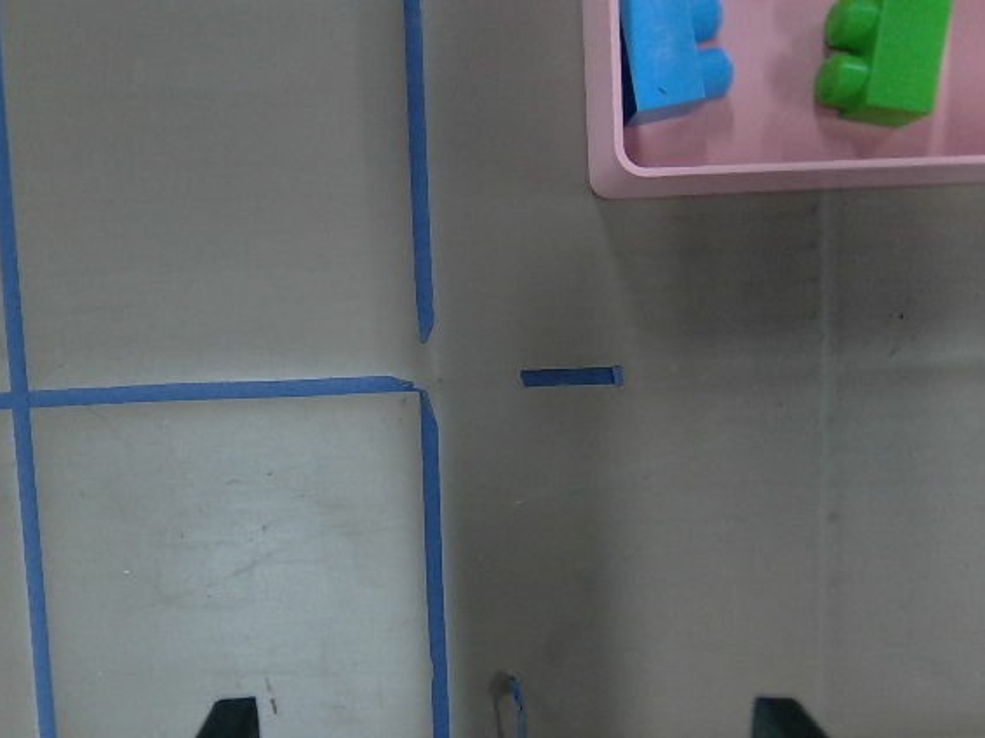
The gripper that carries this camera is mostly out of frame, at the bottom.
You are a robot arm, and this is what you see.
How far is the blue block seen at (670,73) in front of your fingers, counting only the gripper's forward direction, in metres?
Approx. 0.297 metres.
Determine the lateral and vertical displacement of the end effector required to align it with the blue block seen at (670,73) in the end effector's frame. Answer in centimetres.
It's 10.4 centimetres to the right and 21.1 centimetres up.
